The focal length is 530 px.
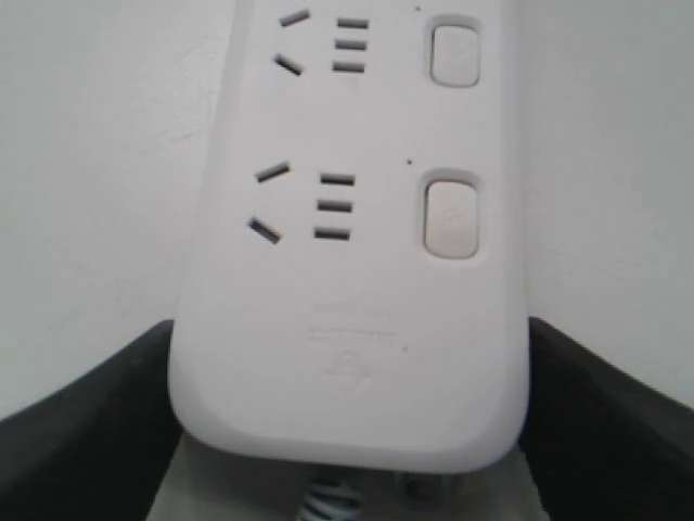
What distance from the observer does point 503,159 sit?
11.2 cm

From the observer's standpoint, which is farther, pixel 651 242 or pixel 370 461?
pixel 651 242

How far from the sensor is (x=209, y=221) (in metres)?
0.105

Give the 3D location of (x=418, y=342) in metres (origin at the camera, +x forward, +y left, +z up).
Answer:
(0.096, -0.013, -0.019)

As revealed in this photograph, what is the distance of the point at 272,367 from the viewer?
94 millimetres

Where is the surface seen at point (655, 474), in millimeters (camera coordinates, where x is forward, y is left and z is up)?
(76, -44, -34)

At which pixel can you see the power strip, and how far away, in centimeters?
(357,283), 10.0 centimeters

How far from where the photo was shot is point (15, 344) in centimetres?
13.3

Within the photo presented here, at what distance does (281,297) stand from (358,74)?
0.175 feet

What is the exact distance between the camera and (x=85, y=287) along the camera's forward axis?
0.138m

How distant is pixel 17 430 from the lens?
0.075 m

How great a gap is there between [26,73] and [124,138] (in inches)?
1.50

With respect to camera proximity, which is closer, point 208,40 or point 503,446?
point 503,446

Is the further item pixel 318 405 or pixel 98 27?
pixel 98 27

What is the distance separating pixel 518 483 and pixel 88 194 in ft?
0.430

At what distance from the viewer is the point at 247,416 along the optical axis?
0.302ft

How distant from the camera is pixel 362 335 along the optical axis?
96 millimetres

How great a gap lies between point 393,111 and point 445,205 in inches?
0.95
